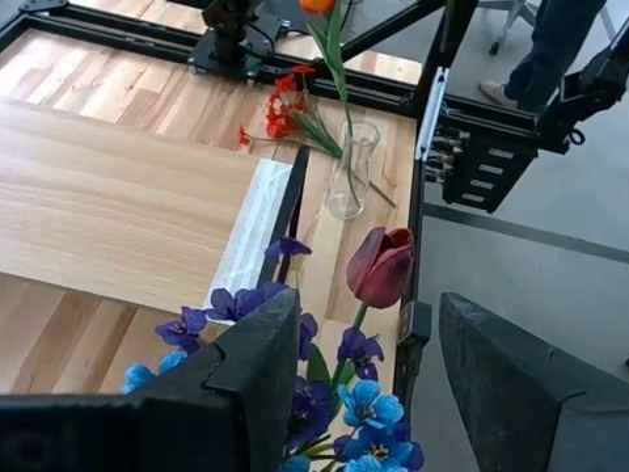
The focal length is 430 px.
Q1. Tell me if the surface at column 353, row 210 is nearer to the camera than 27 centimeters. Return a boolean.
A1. False

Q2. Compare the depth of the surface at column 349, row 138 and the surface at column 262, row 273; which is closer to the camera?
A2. The surface at column 262, row 273.

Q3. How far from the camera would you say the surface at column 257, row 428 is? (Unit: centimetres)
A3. 6.5 centimeters.

